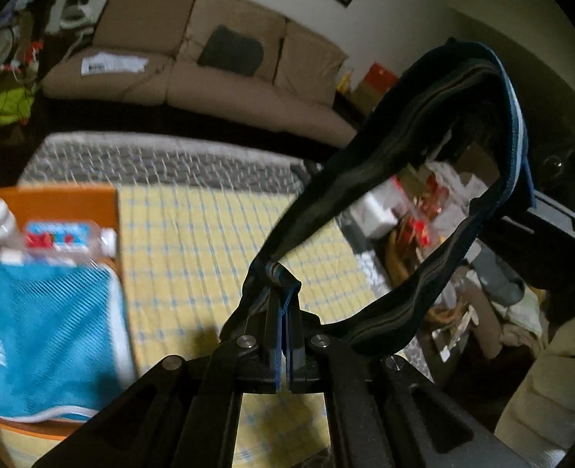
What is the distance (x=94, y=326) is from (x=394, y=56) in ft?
9.299

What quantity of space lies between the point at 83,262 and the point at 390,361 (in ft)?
1.123

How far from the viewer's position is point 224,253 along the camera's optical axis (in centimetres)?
40.6

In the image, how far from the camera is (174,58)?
0.953 metres

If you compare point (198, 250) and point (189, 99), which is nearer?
point (198, 250)

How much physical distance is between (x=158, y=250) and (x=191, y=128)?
0.815m

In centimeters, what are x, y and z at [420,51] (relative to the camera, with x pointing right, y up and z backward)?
(152.0, 205.5, -177.8)

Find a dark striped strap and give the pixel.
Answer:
[365,169]

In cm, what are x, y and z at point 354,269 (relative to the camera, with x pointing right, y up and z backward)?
(16.1, -8.6, -55.5)

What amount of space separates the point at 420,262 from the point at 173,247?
1.849ft

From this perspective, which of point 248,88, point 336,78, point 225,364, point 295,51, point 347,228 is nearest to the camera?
point 225,364

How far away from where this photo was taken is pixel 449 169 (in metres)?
1.333

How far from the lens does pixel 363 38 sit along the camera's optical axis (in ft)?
5.018

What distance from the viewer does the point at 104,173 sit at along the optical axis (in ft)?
1.168

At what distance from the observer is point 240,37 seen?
953 mm

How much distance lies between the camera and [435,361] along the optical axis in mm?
502

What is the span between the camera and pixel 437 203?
2.448 feet

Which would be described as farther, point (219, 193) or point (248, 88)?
point (248, 88)
